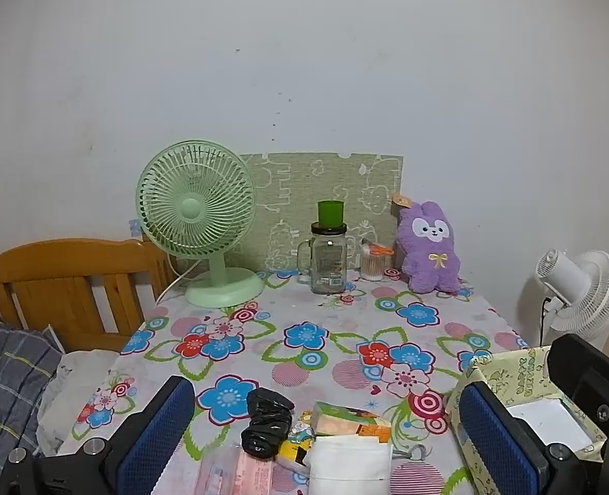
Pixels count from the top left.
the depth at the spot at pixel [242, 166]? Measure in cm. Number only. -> 52.3
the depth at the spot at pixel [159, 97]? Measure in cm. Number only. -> 65.5
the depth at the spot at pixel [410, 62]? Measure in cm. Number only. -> 64.3
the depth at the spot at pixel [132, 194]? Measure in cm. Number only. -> 72.0
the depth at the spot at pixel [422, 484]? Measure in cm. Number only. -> 23.6
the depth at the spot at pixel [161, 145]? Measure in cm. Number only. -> 69.0
